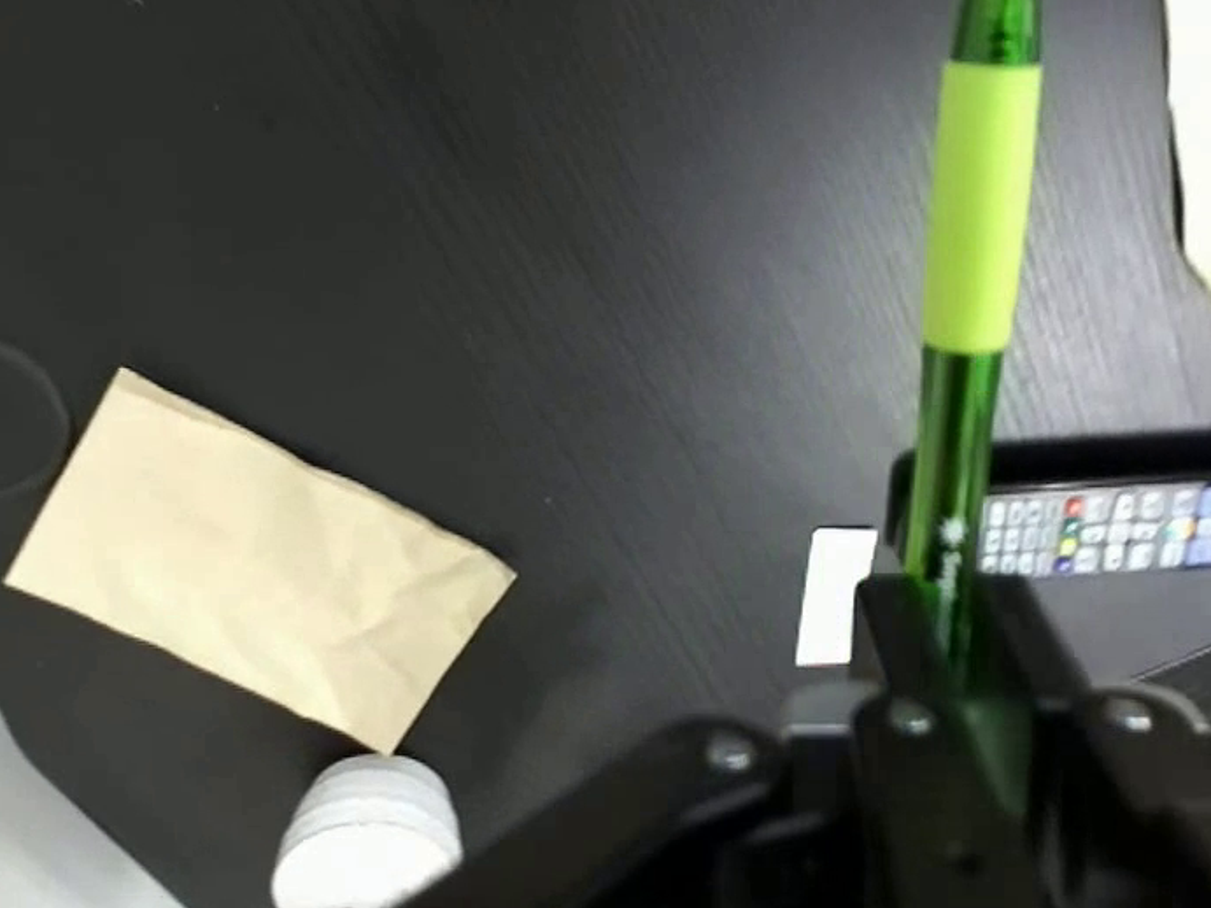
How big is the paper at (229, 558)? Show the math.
True size ≈ 16.3 cm
Edge pixels: (63, 475), (447, 667)
Apparent size = √((447 − 63)² + (667 − 475)²) = 429 px
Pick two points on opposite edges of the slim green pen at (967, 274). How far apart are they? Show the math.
True size ≈ 1.0 cm
Edge pixels: (925, 271), (1019, 279)
Apparent size = √((1019 − 925)² + (279 − 271)²) = 94 px
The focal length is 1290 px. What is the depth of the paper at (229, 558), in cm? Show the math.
Depth = focal length × true size ÷ apparent size = 1290 × 16.3 ÷ 429 = 49.0 cm
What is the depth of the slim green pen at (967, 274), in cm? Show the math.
Depth = focal length × true size ÷ apparent size = 1290 × 1.0 ÷ 94 = 13.7 cm
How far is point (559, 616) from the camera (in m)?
0.538
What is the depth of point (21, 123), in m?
0.404
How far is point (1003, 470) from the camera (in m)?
0.528
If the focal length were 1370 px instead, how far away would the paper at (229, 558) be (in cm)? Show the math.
Depth = focal length × true size ÷ apparent size = 1370 × 16.3 ÷ 429 = 52.1 cm
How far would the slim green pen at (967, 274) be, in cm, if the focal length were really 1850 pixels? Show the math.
Depth = focal length × true size ÷ apparent size = 1850 × 1.0 ÷ 94 = 19.7 cm
